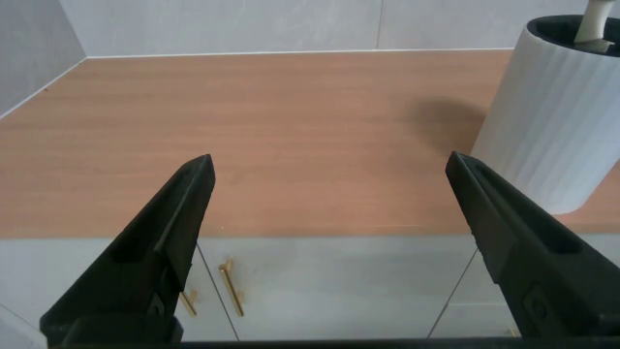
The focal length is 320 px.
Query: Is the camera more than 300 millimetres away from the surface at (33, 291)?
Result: yes
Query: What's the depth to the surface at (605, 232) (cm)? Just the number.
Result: 39.3
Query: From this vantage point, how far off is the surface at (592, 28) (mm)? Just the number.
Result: 309
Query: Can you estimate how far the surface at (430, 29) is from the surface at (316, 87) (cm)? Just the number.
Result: 38.3
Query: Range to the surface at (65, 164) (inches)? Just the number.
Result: 19.1
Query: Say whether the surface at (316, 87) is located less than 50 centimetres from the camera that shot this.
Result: no
